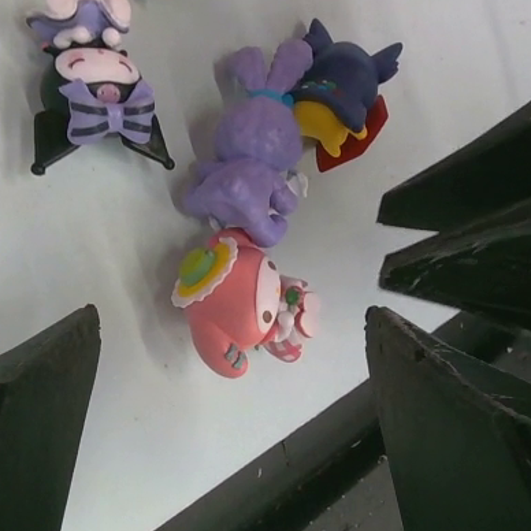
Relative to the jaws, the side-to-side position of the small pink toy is 0.4 centimetres right.
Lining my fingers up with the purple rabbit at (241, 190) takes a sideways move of 0.4 centimetres right.
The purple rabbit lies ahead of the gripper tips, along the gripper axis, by 6.5 centimetres.
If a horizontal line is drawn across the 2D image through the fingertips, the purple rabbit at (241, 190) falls above it.
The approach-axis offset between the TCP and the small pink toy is 2.9 centimetres.
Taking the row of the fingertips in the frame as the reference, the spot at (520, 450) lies below it.
